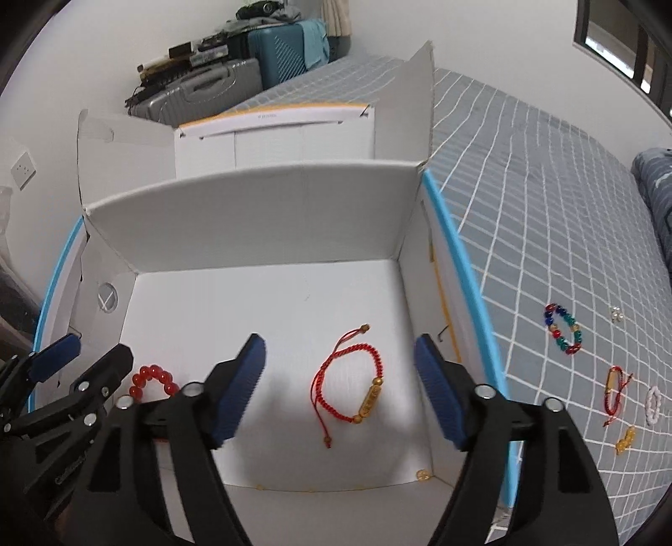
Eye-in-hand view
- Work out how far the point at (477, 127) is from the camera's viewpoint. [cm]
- 56.2 cm.
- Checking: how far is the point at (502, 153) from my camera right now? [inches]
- 19.0 in.
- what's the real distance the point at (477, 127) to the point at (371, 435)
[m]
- 0.745 m.
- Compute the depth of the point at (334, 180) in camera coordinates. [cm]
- 18.5 cm.
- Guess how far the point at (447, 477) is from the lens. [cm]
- 13.3 cm.
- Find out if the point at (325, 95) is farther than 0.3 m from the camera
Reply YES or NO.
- YES.
